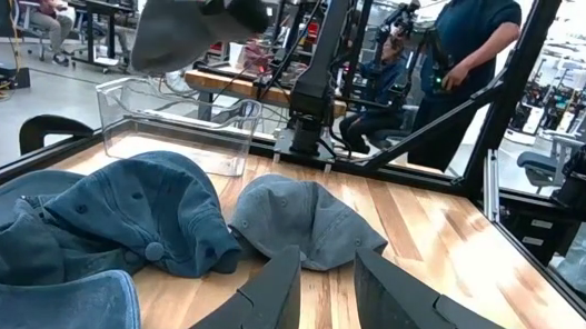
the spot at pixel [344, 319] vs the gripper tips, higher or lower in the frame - lower
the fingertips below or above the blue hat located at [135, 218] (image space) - below
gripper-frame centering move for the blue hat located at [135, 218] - left by 175 millimetres; down by 78 millimetres
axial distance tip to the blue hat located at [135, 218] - 229 millimetres
